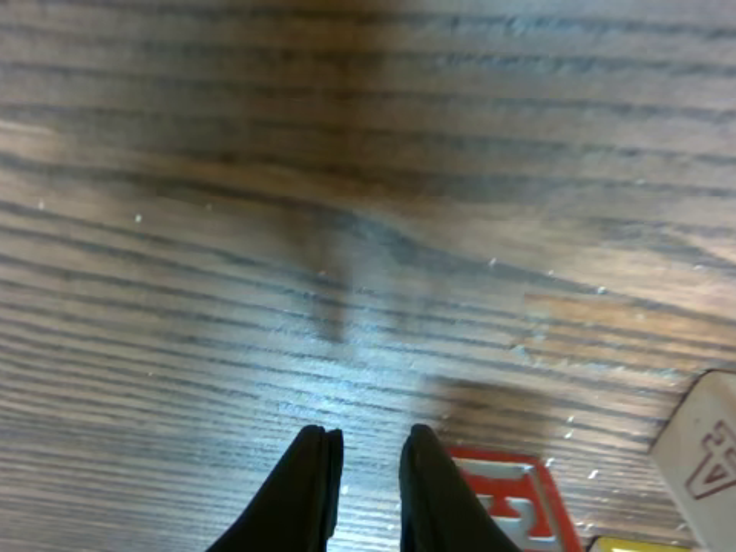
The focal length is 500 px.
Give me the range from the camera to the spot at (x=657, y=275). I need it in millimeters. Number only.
103
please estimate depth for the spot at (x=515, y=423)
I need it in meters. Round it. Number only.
0.12
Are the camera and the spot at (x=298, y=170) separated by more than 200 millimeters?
no
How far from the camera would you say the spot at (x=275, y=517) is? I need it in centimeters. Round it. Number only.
6
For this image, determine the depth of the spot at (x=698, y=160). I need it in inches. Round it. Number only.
4
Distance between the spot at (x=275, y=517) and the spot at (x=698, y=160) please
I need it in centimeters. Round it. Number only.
9
